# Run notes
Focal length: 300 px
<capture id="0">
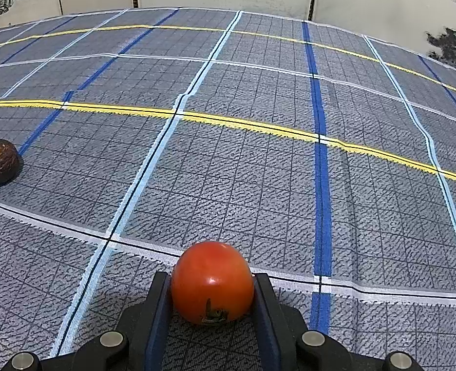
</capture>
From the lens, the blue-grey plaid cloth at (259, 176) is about 174 millimetres away.
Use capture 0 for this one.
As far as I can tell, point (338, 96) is 251 millimetres from the camera.
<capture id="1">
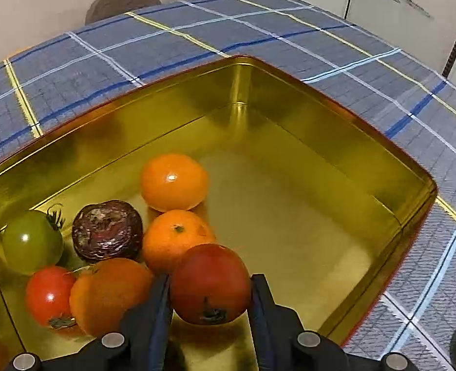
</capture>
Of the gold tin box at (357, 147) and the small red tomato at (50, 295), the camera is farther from the gold tin box.
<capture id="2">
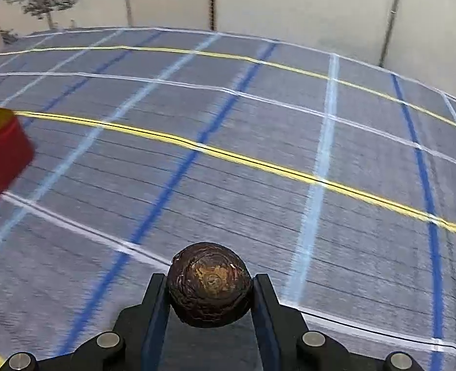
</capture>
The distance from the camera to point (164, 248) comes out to 181 millimetres.
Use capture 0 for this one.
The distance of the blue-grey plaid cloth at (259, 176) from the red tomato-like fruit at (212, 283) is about 88 millimetres.
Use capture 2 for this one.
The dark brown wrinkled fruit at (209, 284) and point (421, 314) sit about 147 millimetres from each other.
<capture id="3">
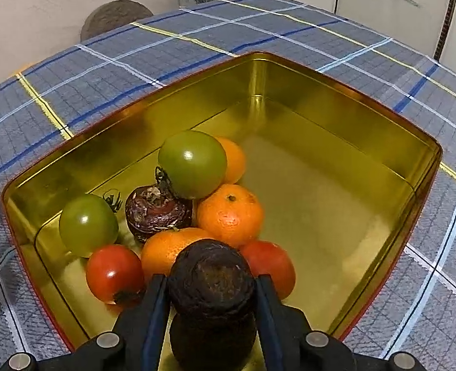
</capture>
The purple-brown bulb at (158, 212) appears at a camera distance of 160 millimetres.
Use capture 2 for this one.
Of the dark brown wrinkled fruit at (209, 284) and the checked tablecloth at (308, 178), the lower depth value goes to the dark brown wrinkled fruit.
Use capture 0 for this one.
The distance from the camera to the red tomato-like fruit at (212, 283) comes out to 98 millimetres.
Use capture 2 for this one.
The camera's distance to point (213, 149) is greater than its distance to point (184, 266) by 142 millimetres.
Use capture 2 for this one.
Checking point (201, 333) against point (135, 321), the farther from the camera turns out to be point (201, 333).
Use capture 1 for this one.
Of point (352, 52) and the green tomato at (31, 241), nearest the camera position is the green tomato at (31, 241).
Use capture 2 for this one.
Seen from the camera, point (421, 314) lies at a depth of 150 millimetres.
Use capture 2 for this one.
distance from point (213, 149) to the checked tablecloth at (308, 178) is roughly 82 millimetres
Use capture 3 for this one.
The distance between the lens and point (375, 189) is 205 millimetres.
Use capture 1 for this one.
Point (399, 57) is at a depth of 411 millimetres.
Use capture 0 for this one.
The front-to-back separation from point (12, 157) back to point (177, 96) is 74 millimetres.
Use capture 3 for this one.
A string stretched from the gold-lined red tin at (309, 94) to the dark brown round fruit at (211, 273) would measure 186 millimetres.
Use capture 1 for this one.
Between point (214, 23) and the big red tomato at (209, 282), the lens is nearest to the big red tomato at (209, 282).
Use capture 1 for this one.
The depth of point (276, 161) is 214 millimetres.
